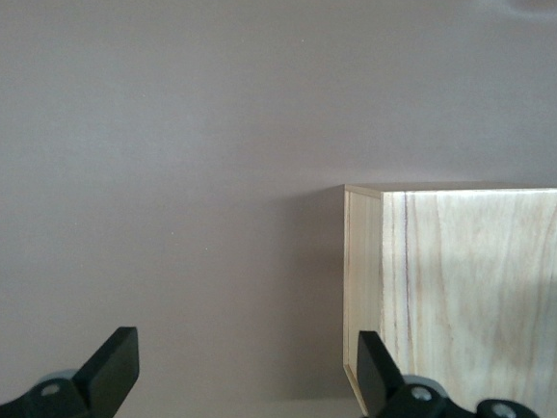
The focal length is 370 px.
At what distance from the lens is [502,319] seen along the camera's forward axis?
19.14 inches

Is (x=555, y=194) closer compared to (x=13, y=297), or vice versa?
(x=555, y=194)

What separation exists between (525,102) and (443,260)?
0.401 meters

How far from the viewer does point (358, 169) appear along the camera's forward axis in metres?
0.670

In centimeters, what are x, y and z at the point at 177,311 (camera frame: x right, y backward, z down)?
(-18.5, -68.0, 18.8)

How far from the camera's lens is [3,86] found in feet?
2.049

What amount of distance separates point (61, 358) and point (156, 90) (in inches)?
20.54

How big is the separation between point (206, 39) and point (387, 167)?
1.264ft

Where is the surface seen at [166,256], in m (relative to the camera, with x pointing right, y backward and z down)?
(-0.202, -0.669, 0.086)

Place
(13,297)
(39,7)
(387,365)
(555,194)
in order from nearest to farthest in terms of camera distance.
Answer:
(387,365) → (555,194) → (39,7) → (13,297)

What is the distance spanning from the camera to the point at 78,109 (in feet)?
2.083

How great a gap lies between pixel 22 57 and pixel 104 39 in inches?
5.59

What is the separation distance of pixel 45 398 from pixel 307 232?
1.934 feet

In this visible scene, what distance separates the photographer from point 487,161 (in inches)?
26.79

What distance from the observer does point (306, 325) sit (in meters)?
0.694

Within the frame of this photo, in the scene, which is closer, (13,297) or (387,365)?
(387,365)

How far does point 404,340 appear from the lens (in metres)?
0.482

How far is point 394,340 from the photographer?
48.1 cm

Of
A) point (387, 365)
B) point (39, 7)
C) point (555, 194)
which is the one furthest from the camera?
point (39, 7)

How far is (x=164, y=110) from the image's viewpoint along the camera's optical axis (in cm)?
64.2

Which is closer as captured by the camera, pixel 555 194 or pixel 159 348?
pixel 555 194

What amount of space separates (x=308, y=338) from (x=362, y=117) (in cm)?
41.7

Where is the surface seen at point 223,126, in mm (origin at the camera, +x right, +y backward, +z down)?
(-97, -650, -144)
